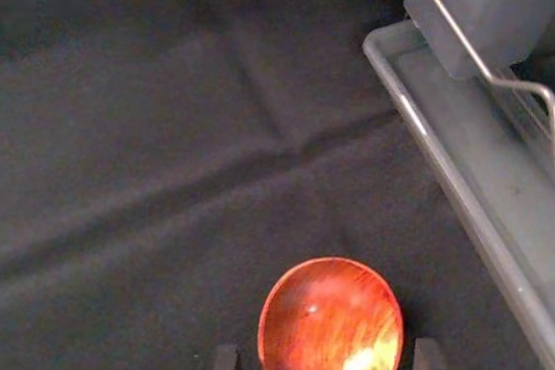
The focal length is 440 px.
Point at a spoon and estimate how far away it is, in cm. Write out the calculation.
Pixel: (329, 335)
Opposite edges: (260, 359), (401, 342)
Size in pixels = √((401 - 260)² + (359 - 342)²) = 142 px
Physical size ≈ 6.0 cm
Depth = focal length × physical size / size in pixels = 440 × 6.0 / 142 = 18.6 cm
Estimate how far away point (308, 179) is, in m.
0.239
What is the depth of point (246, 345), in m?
0.208
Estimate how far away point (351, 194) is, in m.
0.234
